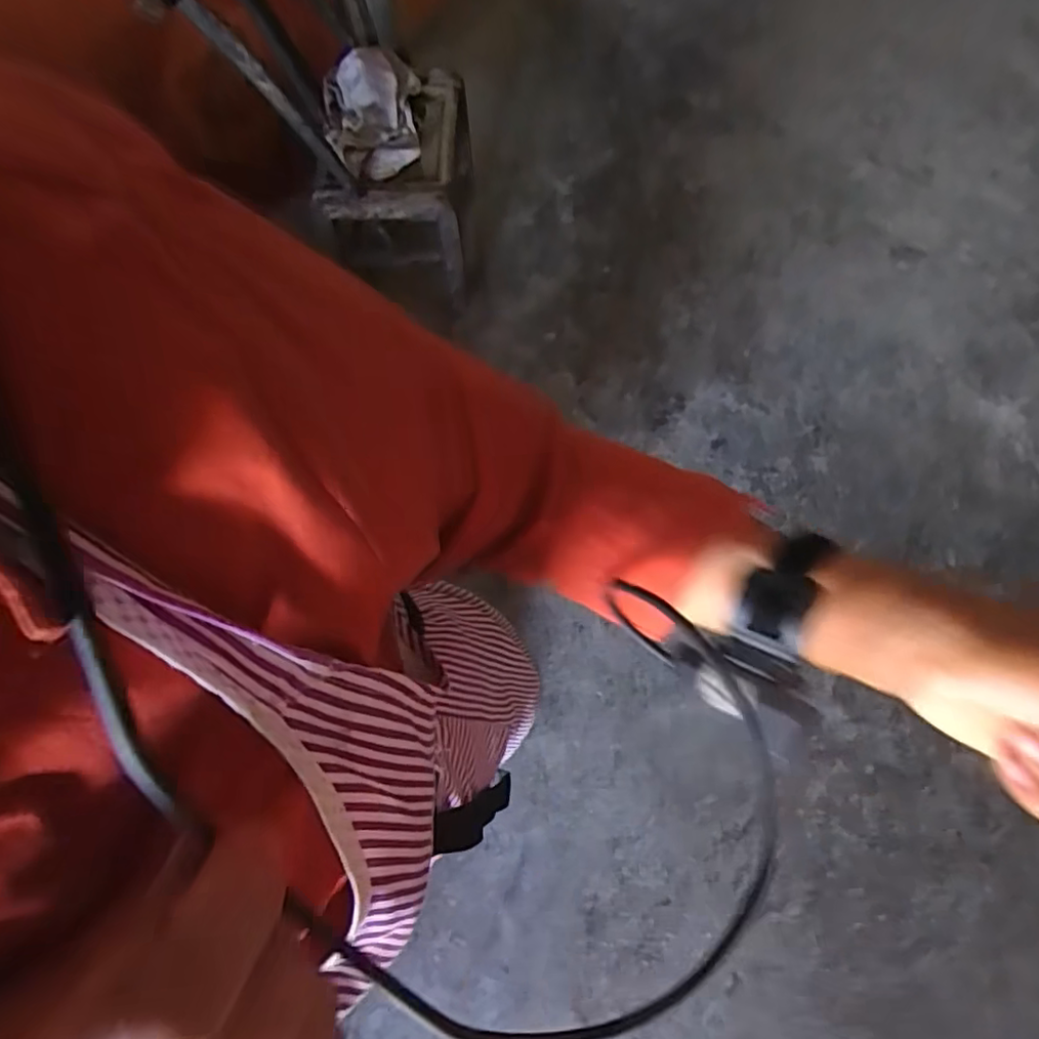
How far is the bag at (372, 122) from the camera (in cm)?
123.4
